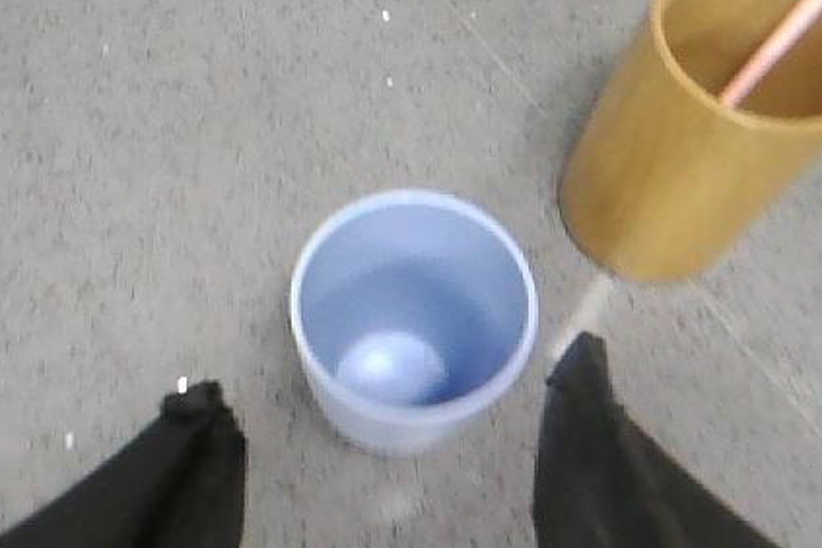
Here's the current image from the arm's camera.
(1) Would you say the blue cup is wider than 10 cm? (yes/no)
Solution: no
